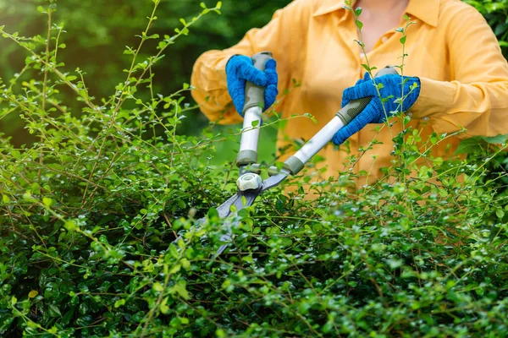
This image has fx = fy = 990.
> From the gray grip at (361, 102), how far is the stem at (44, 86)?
0.48 meters
